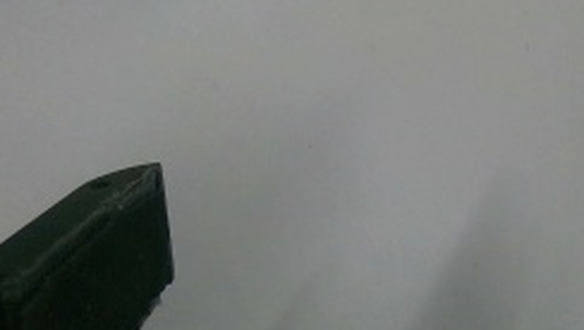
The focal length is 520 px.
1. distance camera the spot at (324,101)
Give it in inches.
The range from the camera to the spot at (324,101) is 7.1 inches.
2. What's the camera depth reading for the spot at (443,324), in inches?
The camera's distance to the spot at (443,324) comes out to 5.4 inches.
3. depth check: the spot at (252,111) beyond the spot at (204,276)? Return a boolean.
True
